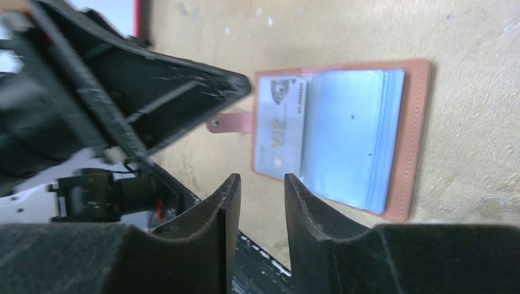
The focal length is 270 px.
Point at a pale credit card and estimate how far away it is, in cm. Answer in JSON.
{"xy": [282, 89], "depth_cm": 24.6}
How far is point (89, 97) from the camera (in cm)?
13.9
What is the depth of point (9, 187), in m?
0.170
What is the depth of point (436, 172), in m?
0.160
